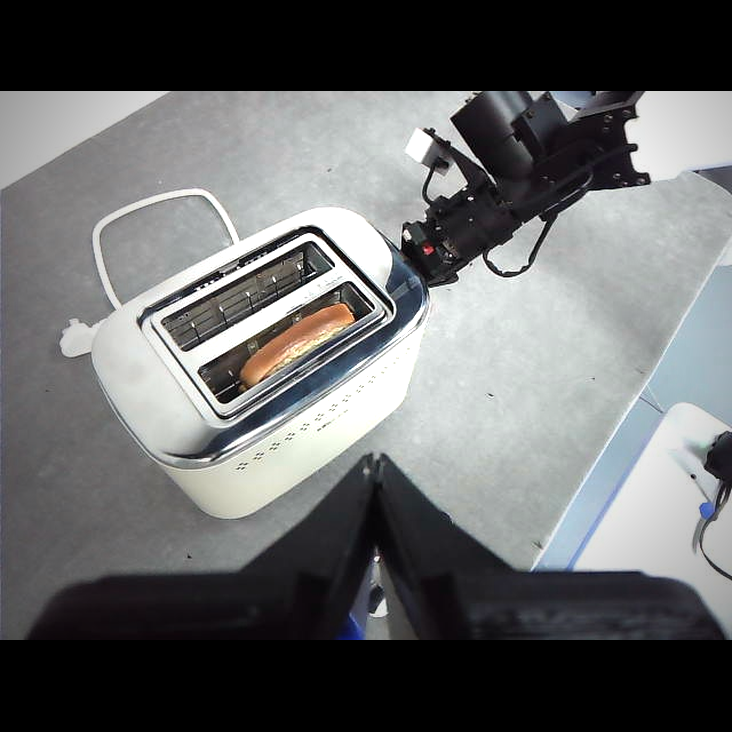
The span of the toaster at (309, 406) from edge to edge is 247 mm.
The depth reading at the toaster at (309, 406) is 371 mm.
